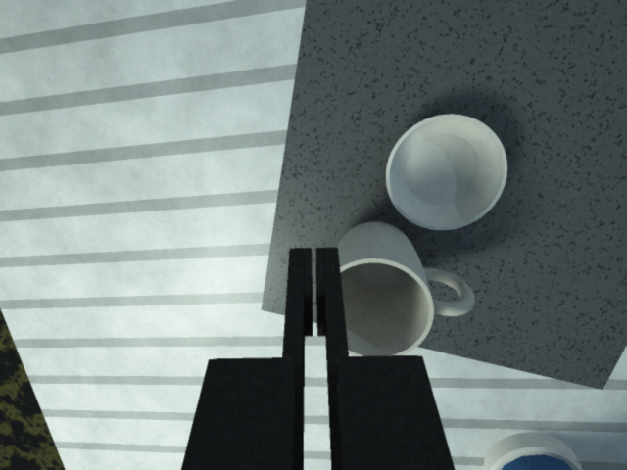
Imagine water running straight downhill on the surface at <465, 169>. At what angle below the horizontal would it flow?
0°.
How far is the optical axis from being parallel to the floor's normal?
21°.
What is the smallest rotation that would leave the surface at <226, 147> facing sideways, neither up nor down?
90°.
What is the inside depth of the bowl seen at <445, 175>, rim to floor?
1.8 cm.
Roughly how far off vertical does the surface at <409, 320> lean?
1°.
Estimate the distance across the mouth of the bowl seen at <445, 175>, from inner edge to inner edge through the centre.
8.4 cm.
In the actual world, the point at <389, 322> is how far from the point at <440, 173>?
12.7 cm.
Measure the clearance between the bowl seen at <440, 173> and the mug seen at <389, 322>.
1.3 cm.
